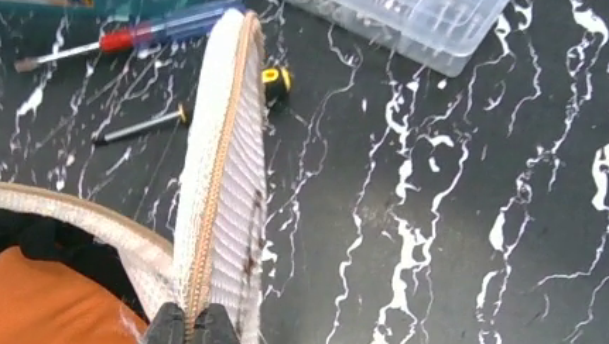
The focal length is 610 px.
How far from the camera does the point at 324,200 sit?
1.448ft

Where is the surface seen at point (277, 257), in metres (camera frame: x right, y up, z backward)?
(-0.019, -0.059, -0.422)

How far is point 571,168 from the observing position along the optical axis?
1.470 feet

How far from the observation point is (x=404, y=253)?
0.422 m

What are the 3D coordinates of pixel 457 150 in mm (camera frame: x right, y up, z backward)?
(106, 14, -457)

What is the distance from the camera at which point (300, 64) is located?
0.496 meters

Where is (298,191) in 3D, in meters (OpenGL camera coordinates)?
(-0.005, -0.014, -0.445)

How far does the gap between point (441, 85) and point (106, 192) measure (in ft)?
0.862

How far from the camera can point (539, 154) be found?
45.4 cm

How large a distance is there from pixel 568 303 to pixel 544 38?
20.6 cm

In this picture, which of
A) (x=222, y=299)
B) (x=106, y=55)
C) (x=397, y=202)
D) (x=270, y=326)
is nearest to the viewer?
(x=222, y=299)

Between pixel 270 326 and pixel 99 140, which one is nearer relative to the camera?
pixel 270 326

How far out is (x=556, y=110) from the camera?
18.48 inches

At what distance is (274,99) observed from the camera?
47.6cm

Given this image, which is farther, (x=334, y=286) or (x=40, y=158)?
(x=40, y=158)

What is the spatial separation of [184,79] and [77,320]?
263mm

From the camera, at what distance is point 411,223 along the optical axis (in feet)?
1.416

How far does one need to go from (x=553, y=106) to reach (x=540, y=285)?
13.6 centimetres

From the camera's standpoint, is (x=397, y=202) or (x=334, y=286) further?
(x=397, y=202)

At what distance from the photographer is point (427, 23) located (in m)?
0.464

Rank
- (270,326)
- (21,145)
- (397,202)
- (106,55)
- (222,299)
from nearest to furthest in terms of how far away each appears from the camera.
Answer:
1. (222,299)
2. (270,326)
3. (397,202)
4. (21,145)
5. (106,55)

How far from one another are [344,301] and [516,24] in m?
0.256

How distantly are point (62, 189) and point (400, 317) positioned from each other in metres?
0.264
